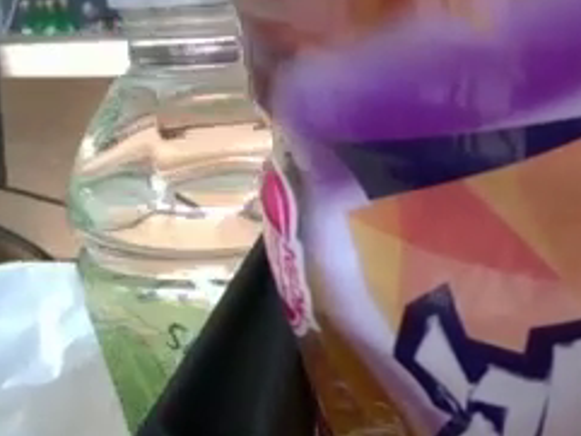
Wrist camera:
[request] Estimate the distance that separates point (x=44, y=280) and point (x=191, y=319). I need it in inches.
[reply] 3.7 inches
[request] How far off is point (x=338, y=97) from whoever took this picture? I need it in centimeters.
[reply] 7.0 centimeters
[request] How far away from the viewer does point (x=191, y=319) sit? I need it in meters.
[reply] 0.154 meters
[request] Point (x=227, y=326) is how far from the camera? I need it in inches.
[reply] 3.9 inches
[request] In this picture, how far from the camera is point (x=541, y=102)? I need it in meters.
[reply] 0.062 meters
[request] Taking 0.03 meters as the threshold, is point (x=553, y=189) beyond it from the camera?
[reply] Yes
